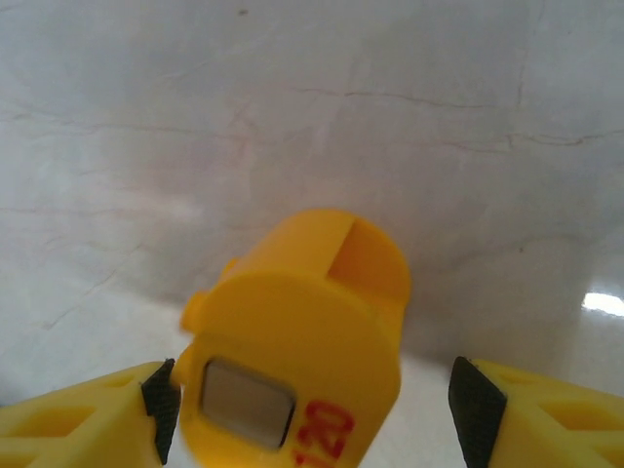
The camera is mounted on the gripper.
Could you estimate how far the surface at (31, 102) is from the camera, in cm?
9.9 cm
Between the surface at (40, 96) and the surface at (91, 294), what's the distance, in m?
0.059 m
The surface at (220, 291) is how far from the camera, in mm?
65 mm
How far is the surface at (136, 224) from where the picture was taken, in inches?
4.1 in
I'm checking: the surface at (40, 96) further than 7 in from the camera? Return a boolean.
false
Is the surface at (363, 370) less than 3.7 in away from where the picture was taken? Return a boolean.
true
